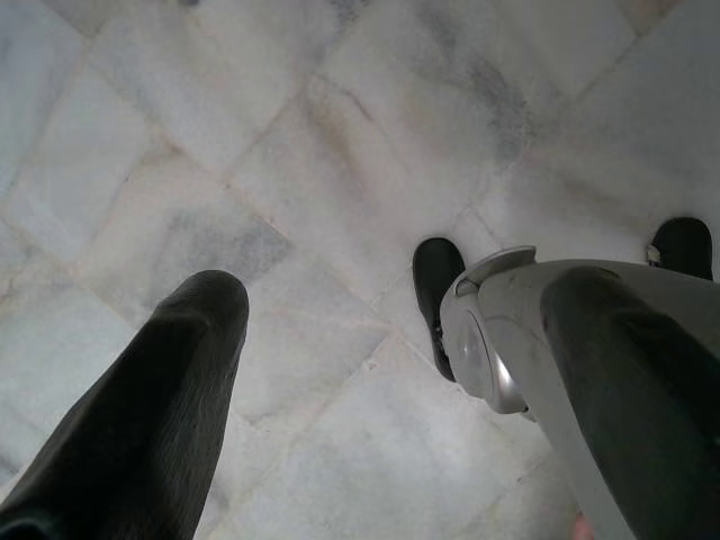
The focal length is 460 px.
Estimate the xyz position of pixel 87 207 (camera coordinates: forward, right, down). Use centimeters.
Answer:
(63.4, -38.5, -8.7)

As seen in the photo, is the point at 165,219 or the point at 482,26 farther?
the point at 165,219

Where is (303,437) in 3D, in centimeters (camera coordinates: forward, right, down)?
(63.8, -8.5, 23.3)

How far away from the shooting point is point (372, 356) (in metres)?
0.620

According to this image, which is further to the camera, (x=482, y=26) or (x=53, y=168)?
(x=53, y=168)

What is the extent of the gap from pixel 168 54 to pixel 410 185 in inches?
14.36

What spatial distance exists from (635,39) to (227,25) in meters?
0.511

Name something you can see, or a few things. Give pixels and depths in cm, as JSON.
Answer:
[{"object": "pale marble floor", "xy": [339, 147], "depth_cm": 59.8}]

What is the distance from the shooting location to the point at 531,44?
22.27 inches

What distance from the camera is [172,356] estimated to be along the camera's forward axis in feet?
0.218

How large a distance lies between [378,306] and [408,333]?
0.178ft

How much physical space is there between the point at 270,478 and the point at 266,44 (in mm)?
591

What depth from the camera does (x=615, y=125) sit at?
0.567 m

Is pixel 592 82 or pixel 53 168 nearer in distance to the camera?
pixel 592 82

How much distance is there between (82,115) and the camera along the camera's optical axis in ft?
2.041

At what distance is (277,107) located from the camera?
60.0 cm

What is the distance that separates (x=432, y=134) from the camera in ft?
1.924

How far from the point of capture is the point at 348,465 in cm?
63.6
